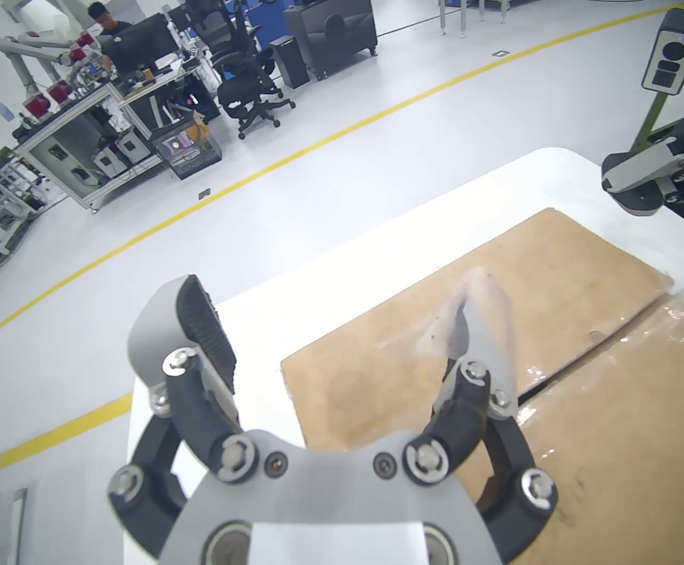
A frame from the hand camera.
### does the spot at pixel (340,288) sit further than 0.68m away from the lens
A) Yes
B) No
B

